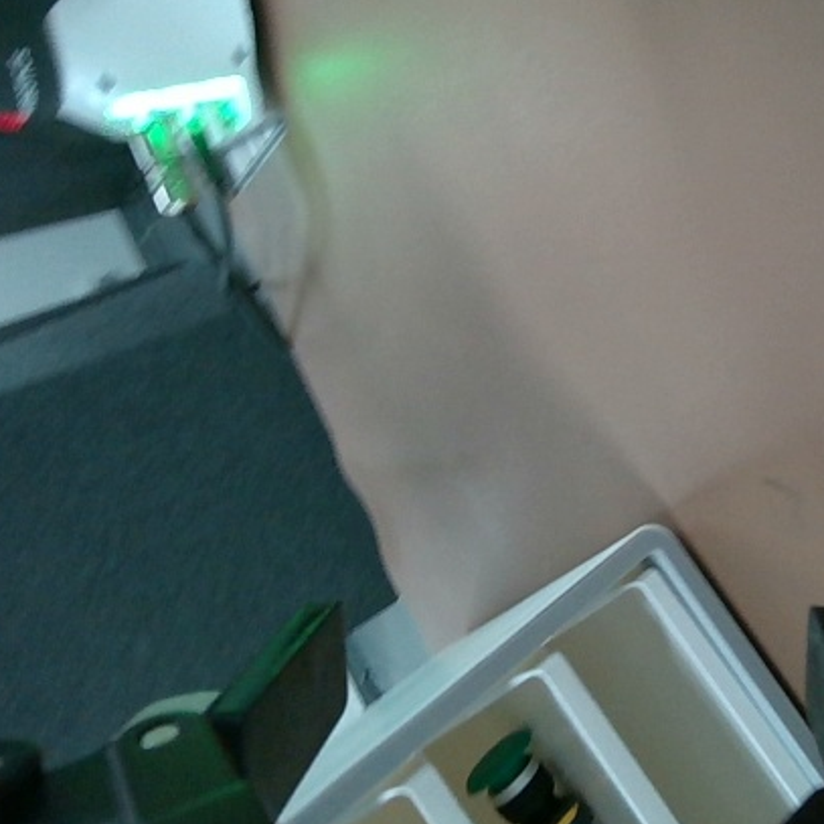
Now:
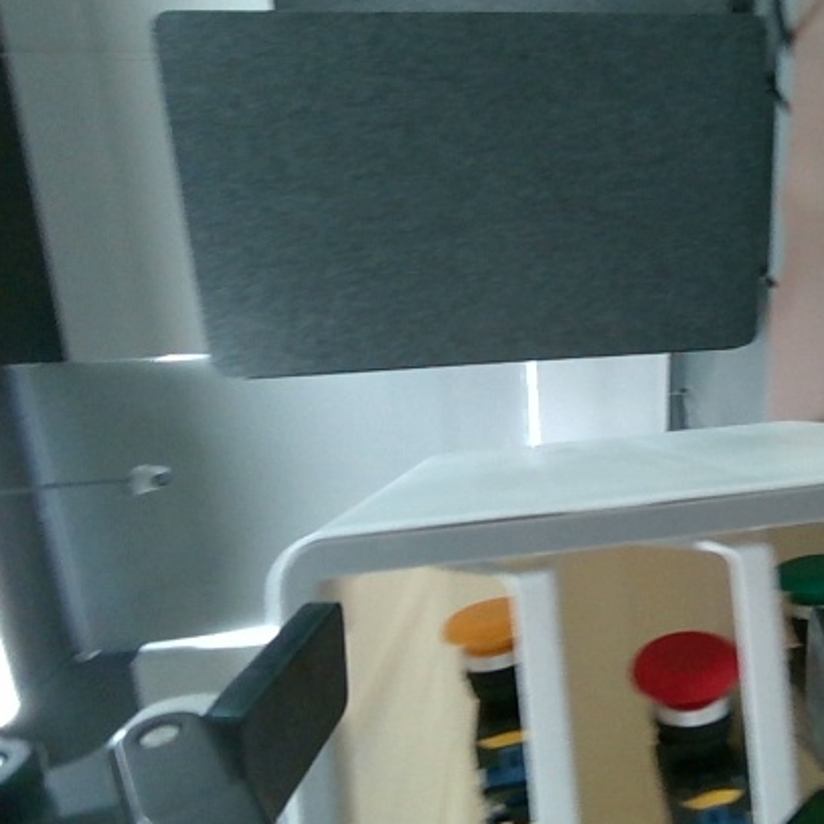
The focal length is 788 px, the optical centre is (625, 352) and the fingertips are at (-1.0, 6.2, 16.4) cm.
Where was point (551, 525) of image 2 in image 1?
out of view
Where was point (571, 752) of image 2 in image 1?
out of view
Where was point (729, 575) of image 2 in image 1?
[417, 809]
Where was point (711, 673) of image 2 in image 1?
out of view
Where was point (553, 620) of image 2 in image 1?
out of view
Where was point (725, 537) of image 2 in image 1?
[395, 779]
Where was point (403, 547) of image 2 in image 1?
out of view
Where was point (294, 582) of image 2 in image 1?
out of view
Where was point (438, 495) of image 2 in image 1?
out of view
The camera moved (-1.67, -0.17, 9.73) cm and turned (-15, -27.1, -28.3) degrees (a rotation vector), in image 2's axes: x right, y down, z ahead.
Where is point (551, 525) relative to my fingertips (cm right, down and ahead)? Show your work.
Same point in image 1: out of view, so can't triangulate
Estimated depth ≈ 22.2 cm
Right of the camera = (x - centre x) * depth / focal length = (551 - 625) * 22.2 / 788 = -2.1 cm
Down from the camera = (y - centre y) * depth / focal length = (525 - 352) * 22.2 / 788 = 4.9 cm
Offset = (right, down, depth) - fingertips = (-2.1, 4.9, 22.2) - (-1.0, 6.2, 16.4) = (-1.1, -1.3, 5.8) cm
Between the fingers? no
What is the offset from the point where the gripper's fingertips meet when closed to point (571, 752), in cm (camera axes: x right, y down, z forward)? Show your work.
Same point in image 1: out of view, so can't triangulate
Estimated depth ≈ 22.6 cm
Right of the camera = (x - centre x) * depth / focal length = (571 - 625) * 22.6 / 788 = -1.5 cm
Down from the camera = (y - centre y) * depth / focal length = (752 - 352) * 22.6 / 788 = 11.5 cm
Offset = (right, down, depth) - fingertips = (-1.5, 11.5, 22.6) - (-1.0, 6.2, 16.4) = (-0.5, 5.3, 6.2) cm
Between the fingers? no
